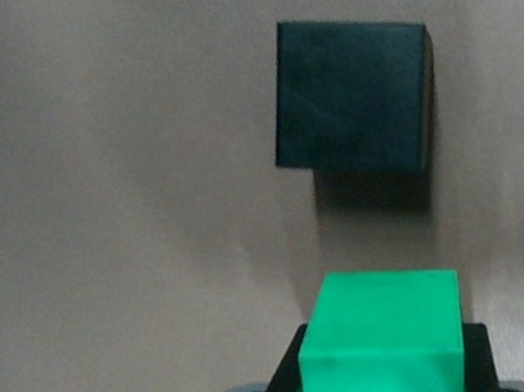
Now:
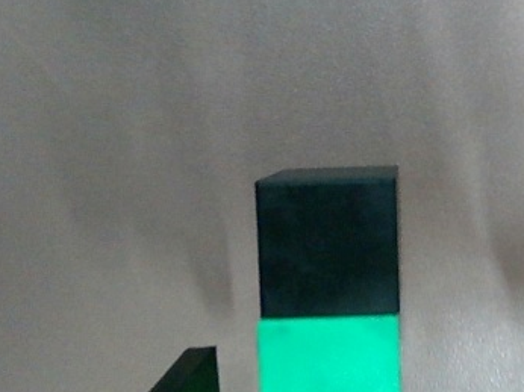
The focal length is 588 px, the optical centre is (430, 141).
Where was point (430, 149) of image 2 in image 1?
[465, 14]
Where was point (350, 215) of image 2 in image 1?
[373, 61]
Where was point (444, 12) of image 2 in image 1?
out of view
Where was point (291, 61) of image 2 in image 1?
out of view
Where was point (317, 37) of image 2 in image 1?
out of view
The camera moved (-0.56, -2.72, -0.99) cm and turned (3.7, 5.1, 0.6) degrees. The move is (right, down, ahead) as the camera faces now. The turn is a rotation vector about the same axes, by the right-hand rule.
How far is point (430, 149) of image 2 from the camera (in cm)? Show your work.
Match in image 1: (465, 14)
Lens distortion: small
With the camera's turn undone = (465, 14) rotated by (-3.7, -5.1, -0.6) degrees = (411, 53)
Parallax in y = 53 - 149 = -96 px
Pixels from centre = 53 - 141 = -88 px
Depth = (focal length * move down - pixels from centre * move ahead) / parallax = (588 * (-2.72) - (-88) * (-0.99)) / (-96) = (-1599.36 - 87.12) / (-96) = -1686.48 / (-96) = 17.6 cm
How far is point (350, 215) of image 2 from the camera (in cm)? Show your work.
Match in image 1: (373, 61)
Lens distortion: small
With the camera's turn undone = (373, 61) rotated by (-3.7, -5.1, -0.6) degrees = (319, 100)
Parallax in y = 100 - 215 = -115 px
Pixels from centre = 100 - 141 = -41 px
Depth = (focal length * move down - pixels from centre * move ahead) / parallax = (588 * (-2.72) - (-41) * (-0.99)) / (-115) = (-1599.36 - 40.59) / (-115) = -1639.95 / (-115) = 14.3 cm
